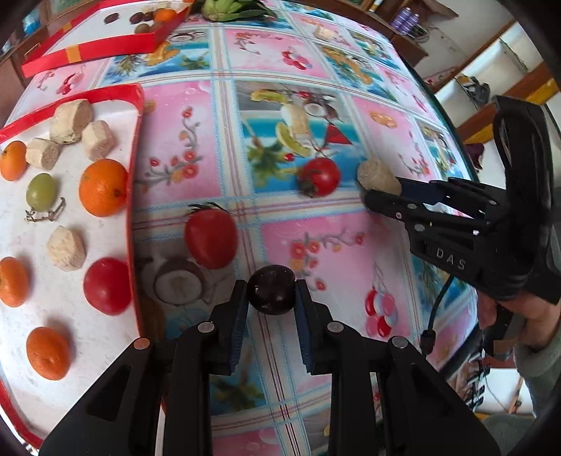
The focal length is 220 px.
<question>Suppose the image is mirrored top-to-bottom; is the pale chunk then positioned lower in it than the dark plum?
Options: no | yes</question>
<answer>yes</answer>
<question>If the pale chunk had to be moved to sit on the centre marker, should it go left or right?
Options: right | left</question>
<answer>left</answer>
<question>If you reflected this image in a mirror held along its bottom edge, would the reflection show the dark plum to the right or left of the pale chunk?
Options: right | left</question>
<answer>left</answer>
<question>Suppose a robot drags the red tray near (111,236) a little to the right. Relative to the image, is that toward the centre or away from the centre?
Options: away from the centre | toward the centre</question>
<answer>toward the centre</answer>
